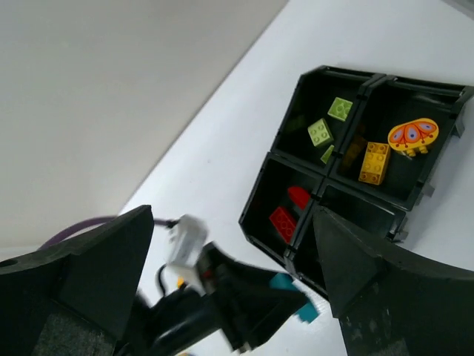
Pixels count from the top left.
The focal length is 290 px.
Q1. After a vertical flip of this frame, where would the green brick seen at column 341, row 107 appear: right or left?
A1. right

Q2. Were the green brick seen at column 341, row 107 dragged directly away from the gripper, would it drift right or left in this view?
A2. right

